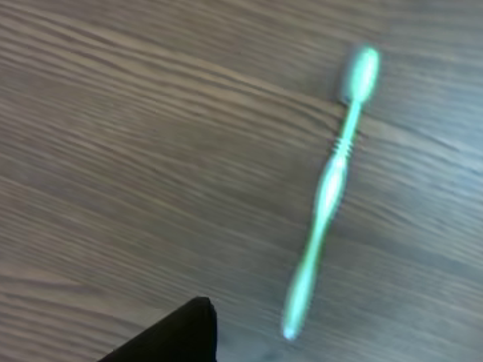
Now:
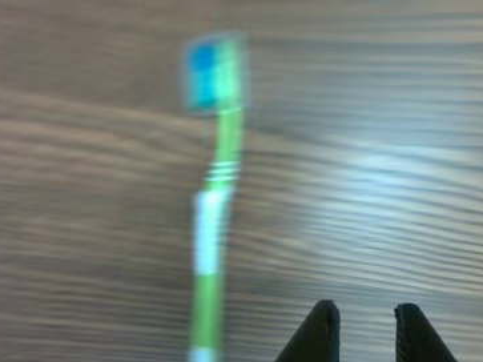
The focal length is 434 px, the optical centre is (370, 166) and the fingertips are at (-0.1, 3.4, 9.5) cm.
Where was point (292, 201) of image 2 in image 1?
[408, 183]
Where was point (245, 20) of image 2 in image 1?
[398, 36]
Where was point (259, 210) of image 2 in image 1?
[381, 185]
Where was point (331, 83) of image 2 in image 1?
[456, 97]
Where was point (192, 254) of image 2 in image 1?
[317, 202]
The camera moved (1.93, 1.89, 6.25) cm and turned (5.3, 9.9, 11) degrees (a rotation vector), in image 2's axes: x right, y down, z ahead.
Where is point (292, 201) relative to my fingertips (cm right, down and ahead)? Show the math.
In image 1: (408, 183)
Lens distortion: small
With the camera's turn undone = (408, 183) rotated by (-5.3, -9.9, -11) degrees = (340, 223)
Disparity in x = 340 - 292 = 48 px
Pixels from centre = 340 - 370 = -30 px
Depth = (focal length * move right - pixels from centre * move ahead) / disparity = (434 * 1.93 - (-30) * 6.25) / 48 = (837.62 - (-187.5)) / 48 = 1025.12 / 48 = 21.4 cm
Right of the camera = (x - centre x) * depth / focal length = (292 - 370) * 21.4 / 434 = -3.8 cm
Down from the camera = (y - centre y) * depth / focal length = (201 - 166) * 21.4 / 434 = 1.7 cm
Offset = (right, down, depth) - fingertips = (-3.8, 1.7, 21.4) - (-0.1, 3.4, 9.5) = (-3.7, -1.7, 11.9) cm
Between the fingers? no
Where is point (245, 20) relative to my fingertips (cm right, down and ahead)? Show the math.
In image 1: (398, 36)
Lens distortion: small
With the camera's turn undone = (398, 36) rotated by (-5.3, -9.9, -11) degrees = (302, 82)
Disparity in y = 82 - 20 = 62 px
Pixels from centre = 82 - 166 = -84 px
Depth = (focal length * move down - pixels from centre * move ahead) / disparity = (434 * 1.89 - (-84) * 6.25) / 62 = (820.26 - (-525)) / 62 = 1345.26 / 62 = 21.7 cm
Right of the camera = (x - centre x) * depth / focal length = (245 - 370) * 21.7 / 434 = -6.2 cm
Down from the camera = (y - centre y) * depth / focal length = (20 - 166) * 21.7 / 434 = -7.3 cm
Offset = (right, down, depth) - fingertips = (-6.2, -7.3, 21.7) - (-0.1, 3.4, 9.5) = (-6.1, -10.7, 12.2) cm
Between the fingers? no
